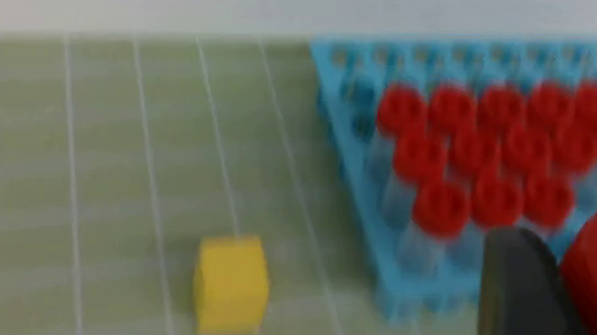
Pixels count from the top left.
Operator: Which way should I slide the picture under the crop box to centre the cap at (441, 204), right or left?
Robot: Left.
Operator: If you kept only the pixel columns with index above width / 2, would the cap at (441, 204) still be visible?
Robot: Yes.
